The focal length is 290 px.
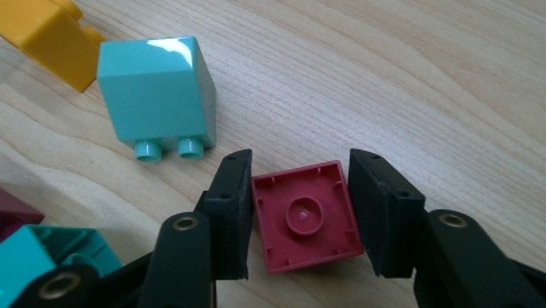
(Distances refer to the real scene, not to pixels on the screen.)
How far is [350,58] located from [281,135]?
0.157 feet

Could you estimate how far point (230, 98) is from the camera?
123 mm

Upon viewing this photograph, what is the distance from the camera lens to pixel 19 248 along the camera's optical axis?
0.076 metres

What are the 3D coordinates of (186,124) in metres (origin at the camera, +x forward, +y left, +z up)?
(0.100, 0.030, 0.010)

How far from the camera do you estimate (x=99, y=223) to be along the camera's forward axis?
0.109m

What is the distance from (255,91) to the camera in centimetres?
12.4

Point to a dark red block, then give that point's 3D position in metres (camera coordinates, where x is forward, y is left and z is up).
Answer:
(306, 223), at (0.084, -0.010, -0.020)

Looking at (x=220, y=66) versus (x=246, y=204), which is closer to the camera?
(x=246, y=204)

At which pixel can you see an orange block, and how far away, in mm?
[43,32], 99 mm

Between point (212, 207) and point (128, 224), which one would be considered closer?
point (212, 207)

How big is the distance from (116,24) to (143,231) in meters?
0.097

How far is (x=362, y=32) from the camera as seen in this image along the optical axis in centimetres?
13.2

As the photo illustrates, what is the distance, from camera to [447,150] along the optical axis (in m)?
0.115

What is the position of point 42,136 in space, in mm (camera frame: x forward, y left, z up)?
(120, 95, 7)

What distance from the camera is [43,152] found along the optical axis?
0.386 ft

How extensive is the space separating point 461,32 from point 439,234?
0.374ft

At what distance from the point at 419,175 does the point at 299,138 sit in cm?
4.9

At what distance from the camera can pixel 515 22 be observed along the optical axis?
0.132 m

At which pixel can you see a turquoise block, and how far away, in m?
(158,86), 0.093 m

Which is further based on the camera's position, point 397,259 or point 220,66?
point 220,66
